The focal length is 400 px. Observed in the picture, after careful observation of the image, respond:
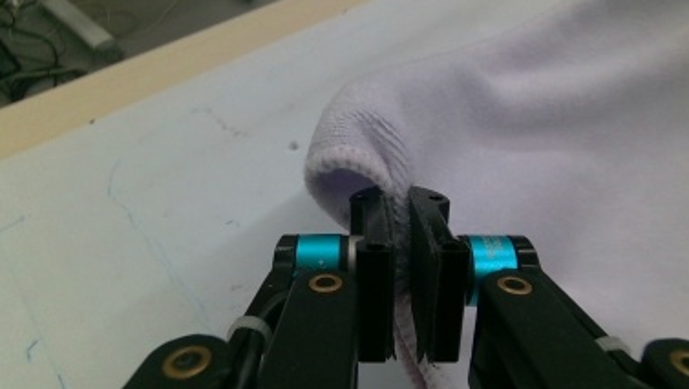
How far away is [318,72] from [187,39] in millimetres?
115

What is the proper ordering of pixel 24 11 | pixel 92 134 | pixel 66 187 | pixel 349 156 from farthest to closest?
pixel 24 11 → pixel 92 134 → pixel 66 187 → pixel 349 156

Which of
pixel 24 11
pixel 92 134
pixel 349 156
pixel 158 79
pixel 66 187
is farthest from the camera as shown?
pixel 24 11

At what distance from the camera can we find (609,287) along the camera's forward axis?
0.177 meters

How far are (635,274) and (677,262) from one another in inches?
0.99

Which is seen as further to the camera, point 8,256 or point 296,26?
point 296,26

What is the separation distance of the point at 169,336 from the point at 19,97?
1.403 m

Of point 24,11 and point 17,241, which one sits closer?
point 17,241

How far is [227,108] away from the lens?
249 millimetres

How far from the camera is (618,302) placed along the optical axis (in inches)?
6.79

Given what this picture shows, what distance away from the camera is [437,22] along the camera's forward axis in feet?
1.032

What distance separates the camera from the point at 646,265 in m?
0.184

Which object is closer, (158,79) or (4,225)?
(4,225)

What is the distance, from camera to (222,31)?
1.027 feet

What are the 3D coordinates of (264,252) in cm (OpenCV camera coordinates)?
(-3.8, 2.8, 18.9)

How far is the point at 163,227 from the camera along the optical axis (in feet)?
0.645

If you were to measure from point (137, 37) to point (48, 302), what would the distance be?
1475 millimetres

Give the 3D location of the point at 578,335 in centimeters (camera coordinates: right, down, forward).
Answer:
(3.5, 2.1, 5.8)

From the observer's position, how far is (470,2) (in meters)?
0.334

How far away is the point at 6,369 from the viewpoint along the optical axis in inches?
6.16

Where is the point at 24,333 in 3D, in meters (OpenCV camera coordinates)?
(-0.132, 0.057, 0.165)

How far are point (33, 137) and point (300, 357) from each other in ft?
0.840

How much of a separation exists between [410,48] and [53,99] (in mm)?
243
